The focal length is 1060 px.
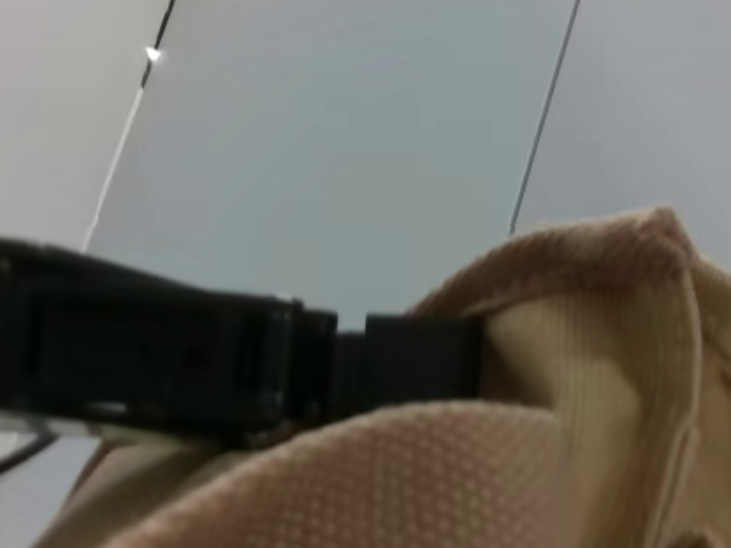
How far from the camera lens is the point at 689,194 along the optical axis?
1.940ft

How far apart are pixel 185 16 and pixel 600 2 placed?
0.379m

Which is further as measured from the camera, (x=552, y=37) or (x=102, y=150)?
(x=102, y=150)

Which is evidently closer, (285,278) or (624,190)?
(624,190)

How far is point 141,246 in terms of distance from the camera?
0.842 m

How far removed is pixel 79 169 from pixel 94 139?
0.089ft

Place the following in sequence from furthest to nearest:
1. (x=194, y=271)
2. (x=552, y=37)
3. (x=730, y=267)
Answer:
(x=194, y=271)
(x=552, y=37)
(x=730, y=267)

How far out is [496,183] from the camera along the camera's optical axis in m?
0.674

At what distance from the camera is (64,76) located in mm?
870

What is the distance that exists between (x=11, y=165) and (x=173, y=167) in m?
0.120

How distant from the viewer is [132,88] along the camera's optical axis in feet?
2.977

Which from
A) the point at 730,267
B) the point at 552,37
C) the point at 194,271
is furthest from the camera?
the point at 194,271

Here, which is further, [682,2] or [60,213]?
[60,213]

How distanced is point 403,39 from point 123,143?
26.9 cm

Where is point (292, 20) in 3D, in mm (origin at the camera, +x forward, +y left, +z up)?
(834, 55, 195)

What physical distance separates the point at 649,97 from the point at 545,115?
6.9cm

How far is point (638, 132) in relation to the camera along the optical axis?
62.5 centimetres

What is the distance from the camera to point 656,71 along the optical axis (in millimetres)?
633

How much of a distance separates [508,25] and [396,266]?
0.583 feet

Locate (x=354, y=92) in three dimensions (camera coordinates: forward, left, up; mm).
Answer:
(772, 8, 130)

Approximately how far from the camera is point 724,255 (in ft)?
1.860

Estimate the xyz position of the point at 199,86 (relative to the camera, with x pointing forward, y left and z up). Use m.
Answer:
(0.868, 0.131, 0.148)

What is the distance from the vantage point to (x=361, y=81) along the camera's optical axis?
771 millimetres
